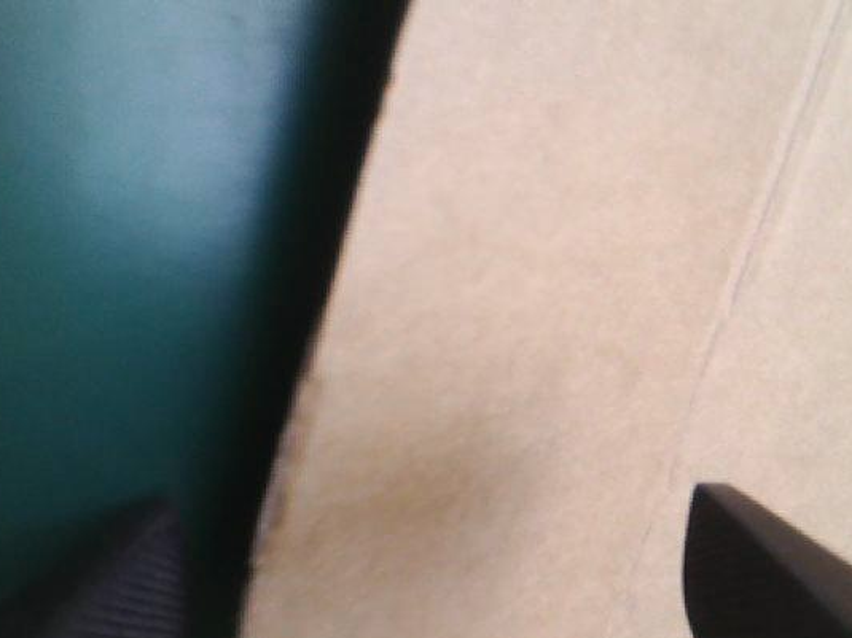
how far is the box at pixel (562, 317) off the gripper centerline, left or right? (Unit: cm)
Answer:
right 2.2 centimetres
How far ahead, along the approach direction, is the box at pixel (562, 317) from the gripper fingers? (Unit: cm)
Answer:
3.0 centimetres
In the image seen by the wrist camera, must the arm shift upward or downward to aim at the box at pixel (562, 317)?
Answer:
up
